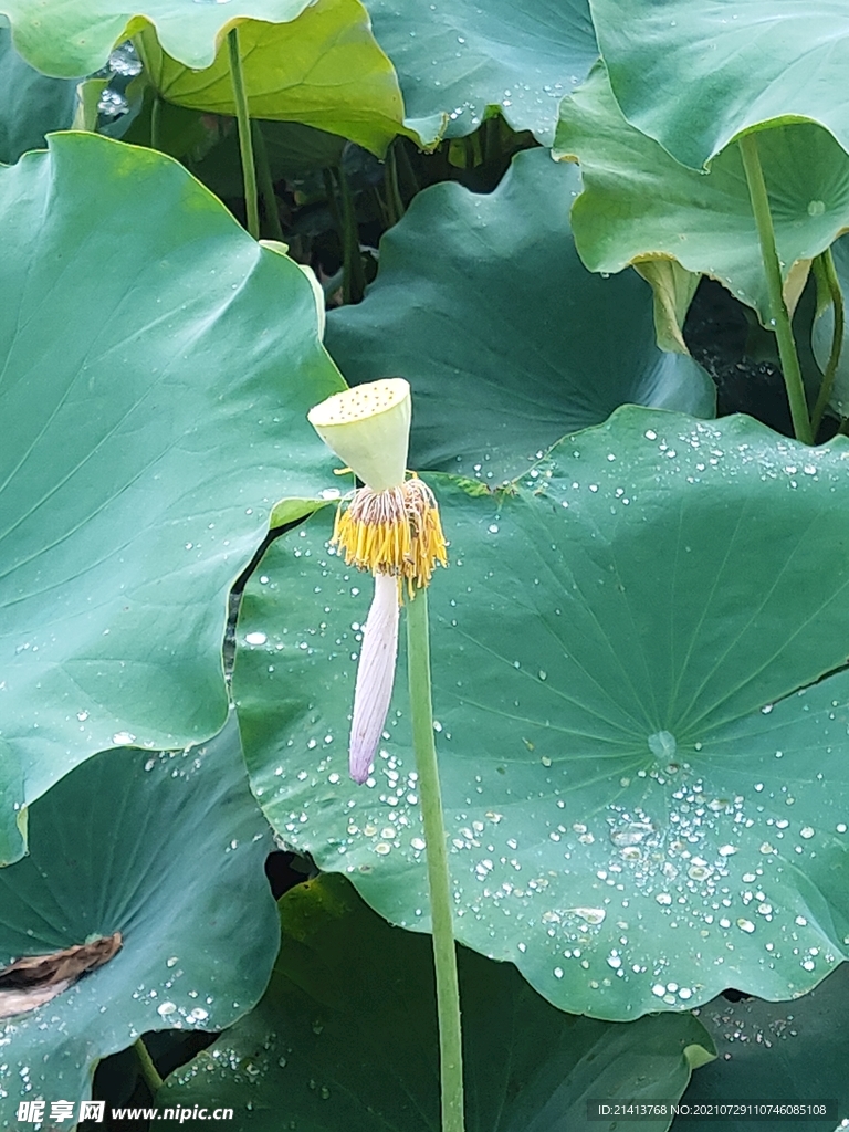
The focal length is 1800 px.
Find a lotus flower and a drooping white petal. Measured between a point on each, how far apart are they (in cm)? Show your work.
Lotus flower: at (379, 536), depth ≈ 70.2 cm
Drooping white petal: at (375, 673), depth ≈ 71.3 cm
Difference across the image ≈ 5.4 cm
Depth difference = 71.3 - 70.2 = 1.1 cm
Total distance = √(difference across the image² + depth difference²) = √(5.4² + 1.1²) = 5.5 cm
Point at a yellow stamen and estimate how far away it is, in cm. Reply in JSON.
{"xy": [392, 532], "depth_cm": 70.1}
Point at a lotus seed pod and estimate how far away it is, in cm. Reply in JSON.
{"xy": [368, 429], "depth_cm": 67.7}
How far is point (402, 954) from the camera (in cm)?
106.2
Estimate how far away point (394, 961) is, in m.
1.062
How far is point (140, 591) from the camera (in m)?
0.909
